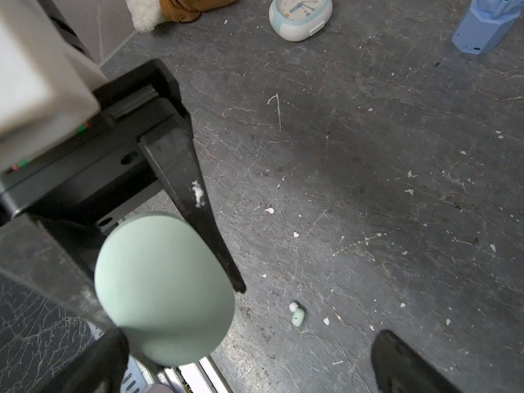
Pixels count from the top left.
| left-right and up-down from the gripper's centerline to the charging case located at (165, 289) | Left: 0.031 m / up: 0.013 m |
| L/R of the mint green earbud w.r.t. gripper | Right |
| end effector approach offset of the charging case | 0.011 m |
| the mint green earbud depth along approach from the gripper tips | 0.177 m |
